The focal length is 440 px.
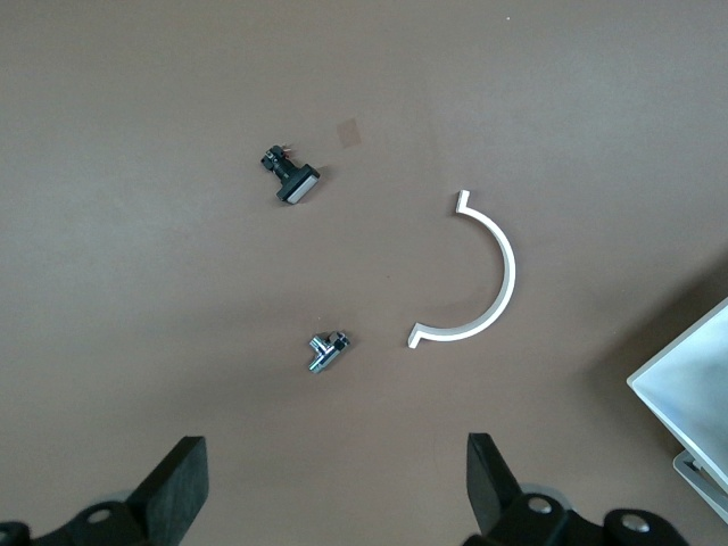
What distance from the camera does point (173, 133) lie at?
20.74 inches

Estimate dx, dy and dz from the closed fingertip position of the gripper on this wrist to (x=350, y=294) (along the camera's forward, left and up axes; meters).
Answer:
(0.379, 0.010, 0.042)

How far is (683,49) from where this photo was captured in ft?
1.570

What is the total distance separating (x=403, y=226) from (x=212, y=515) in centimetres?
47.2

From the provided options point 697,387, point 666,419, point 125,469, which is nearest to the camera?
point 666,419

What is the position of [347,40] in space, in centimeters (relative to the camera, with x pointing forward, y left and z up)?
(49.9, 2.3, 27.0)

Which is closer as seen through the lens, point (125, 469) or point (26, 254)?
point (26, 254)

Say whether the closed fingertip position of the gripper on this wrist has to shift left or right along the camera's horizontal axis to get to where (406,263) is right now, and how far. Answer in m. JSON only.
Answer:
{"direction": "right", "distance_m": 0.057}

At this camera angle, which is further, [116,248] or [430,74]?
[116,248]

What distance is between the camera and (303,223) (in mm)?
534

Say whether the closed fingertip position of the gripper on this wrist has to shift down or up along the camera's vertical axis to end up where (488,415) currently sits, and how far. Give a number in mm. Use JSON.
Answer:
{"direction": "down", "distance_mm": 112}

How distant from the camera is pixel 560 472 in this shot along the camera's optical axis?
1.844ft

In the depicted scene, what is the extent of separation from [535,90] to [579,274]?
8.63 inches

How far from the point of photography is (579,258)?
20.47 inches

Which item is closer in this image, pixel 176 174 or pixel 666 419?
pixel 666 419

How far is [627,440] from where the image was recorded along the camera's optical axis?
1.807ft

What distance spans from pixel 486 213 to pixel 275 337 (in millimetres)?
300

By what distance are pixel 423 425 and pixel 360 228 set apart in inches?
10.41

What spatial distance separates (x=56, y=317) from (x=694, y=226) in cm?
79.7

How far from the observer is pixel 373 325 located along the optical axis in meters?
0.548

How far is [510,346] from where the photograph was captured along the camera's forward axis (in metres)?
0.541

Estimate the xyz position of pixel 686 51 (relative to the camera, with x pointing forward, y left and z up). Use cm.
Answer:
(47.9, -34.9, 24.7)

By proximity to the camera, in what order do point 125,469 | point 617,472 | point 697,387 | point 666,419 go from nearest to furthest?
point 666,419, point 697,387, point 617,472, point 125,469

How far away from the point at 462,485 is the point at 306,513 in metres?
0.213

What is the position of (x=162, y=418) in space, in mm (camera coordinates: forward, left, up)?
(585, 274, -187)

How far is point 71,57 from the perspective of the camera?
52.0 centimetres

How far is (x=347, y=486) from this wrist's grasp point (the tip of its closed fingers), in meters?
0.471
